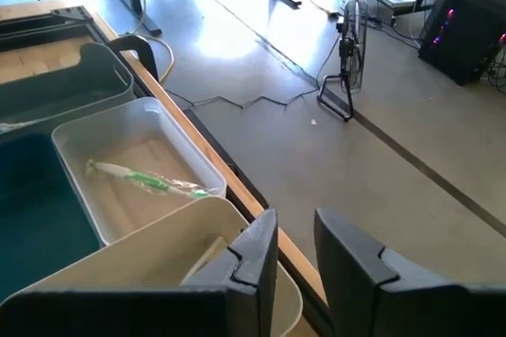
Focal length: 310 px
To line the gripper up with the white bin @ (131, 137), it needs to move 20.2cm to the left.
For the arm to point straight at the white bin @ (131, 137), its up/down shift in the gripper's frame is 5.3cm down.
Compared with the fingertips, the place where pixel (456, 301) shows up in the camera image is lower.
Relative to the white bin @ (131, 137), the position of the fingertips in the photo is lower.
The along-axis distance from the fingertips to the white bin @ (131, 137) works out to 30.6cm.
